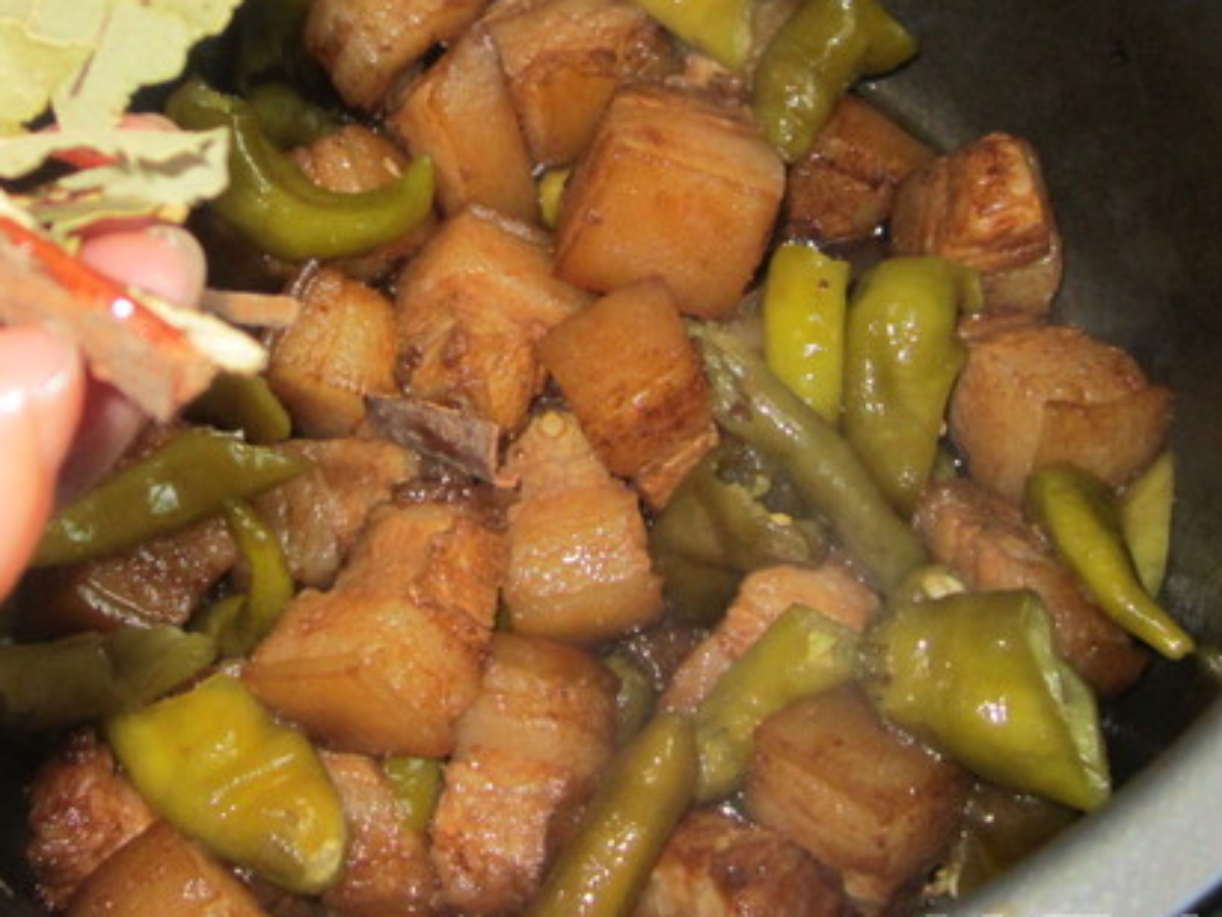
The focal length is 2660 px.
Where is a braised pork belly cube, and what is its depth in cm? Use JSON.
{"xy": [520, 773], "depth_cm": 40.8}
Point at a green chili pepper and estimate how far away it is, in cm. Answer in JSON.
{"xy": [579, 891], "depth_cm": 39.1}
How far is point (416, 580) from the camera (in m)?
0.41
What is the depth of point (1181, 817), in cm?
31.6
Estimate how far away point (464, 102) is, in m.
0.47
